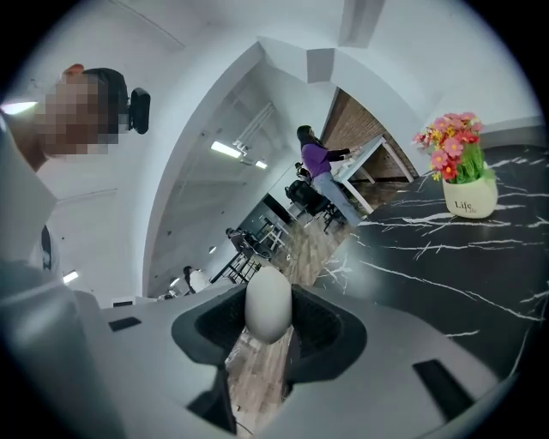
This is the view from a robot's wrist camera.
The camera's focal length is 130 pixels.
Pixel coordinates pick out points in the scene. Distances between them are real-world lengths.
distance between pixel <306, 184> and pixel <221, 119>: 217 cm.
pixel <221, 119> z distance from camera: 209 cm.
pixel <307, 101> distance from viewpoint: 143 cm.
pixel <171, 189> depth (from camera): 130 cm.
